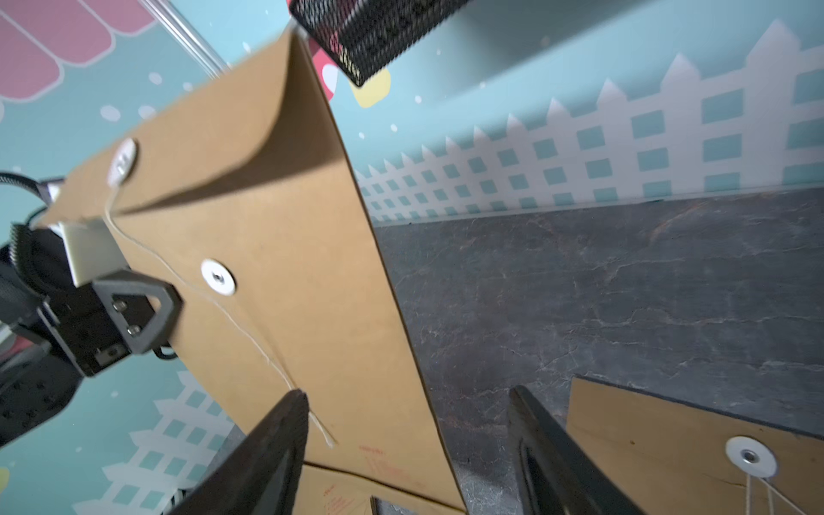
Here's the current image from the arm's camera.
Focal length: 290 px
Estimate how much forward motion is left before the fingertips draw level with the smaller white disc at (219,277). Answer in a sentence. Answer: The forward offset of the smaller white disc at (219,277) from the gripper's fingertips along the gripper's axis is 9.5 cm.
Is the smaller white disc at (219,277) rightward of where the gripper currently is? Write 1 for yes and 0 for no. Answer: 0
